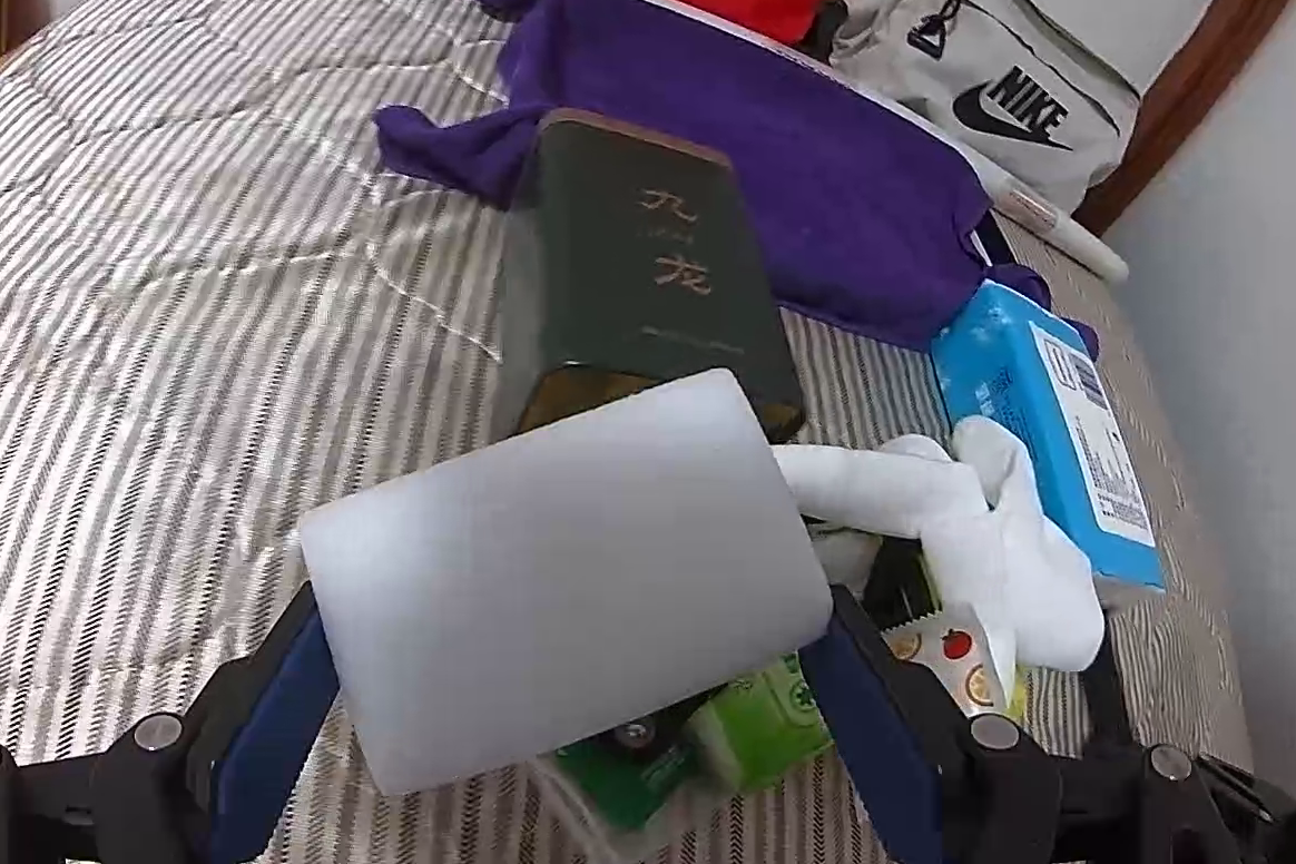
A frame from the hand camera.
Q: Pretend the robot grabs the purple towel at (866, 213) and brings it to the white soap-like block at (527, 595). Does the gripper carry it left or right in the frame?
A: left
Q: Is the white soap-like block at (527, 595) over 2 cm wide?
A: yes
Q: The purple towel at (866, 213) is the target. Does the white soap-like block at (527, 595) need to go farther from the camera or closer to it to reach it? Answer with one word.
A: farther
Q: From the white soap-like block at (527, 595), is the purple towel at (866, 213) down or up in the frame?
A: up
